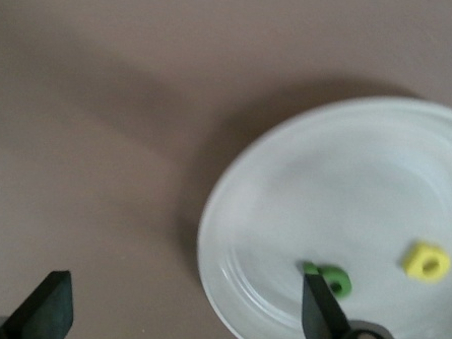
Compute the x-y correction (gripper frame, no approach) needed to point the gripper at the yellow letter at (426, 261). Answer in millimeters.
146 to the right, 29 down
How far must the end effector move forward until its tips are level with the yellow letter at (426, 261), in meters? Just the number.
0.083
